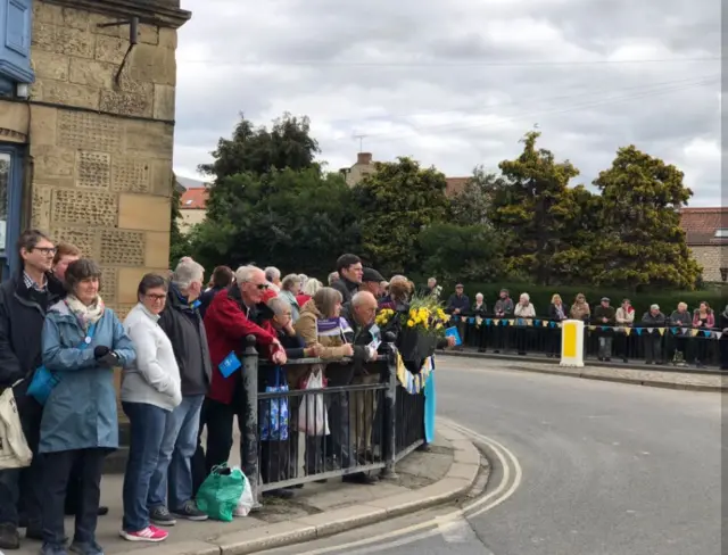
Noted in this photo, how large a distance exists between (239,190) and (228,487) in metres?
35.5

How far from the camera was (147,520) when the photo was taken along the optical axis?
6.05 meters

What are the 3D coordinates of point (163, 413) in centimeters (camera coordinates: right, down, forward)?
(-142, 96, 600)

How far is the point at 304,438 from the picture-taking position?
24.7 feet

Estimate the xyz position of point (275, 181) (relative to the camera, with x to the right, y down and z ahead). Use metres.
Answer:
(-4.09, -4.46, 39.41)

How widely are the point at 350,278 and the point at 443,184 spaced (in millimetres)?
26135

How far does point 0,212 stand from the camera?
797 centimetres

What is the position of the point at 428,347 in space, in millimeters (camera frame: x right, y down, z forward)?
(697, 759, 9211)

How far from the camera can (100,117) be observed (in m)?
8.48

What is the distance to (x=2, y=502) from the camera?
5.79 m

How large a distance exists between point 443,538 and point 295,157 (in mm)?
45268

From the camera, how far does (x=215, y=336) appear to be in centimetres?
691

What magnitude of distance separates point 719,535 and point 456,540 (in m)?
2.14

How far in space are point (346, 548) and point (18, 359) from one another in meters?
2.67

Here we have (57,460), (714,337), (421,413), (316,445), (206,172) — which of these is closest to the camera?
(57,460)

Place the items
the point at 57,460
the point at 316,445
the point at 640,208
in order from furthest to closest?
the point at 640,208, the point at 316,445, the point at 57,460

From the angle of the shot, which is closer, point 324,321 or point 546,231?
point 324,321

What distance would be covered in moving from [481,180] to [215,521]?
31311mm

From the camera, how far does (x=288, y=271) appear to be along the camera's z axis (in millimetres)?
37375

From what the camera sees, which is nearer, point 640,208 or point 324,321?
point 324,321

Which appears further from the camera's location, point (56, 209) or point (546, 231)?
point (546, 231)

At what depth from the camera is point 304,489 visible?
773cm

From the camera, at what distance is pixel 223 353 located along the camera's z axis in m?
6.88
